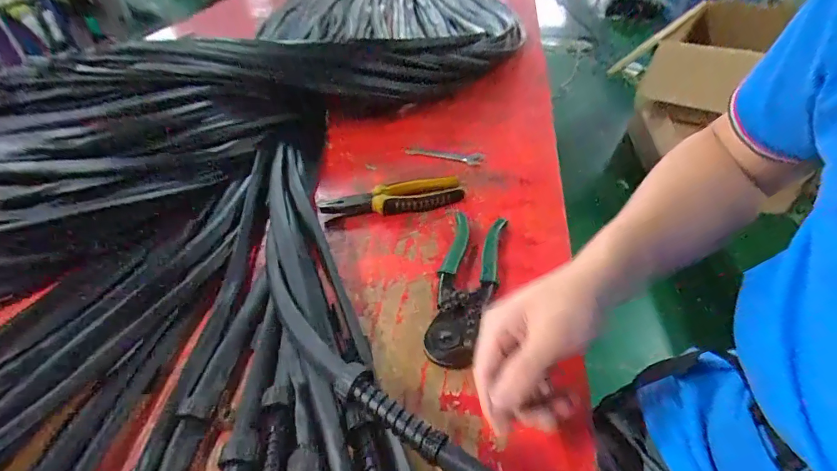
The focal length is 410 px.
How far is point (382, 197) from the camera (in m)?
0.575
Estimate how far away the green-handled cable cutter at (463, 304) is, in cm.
47.0
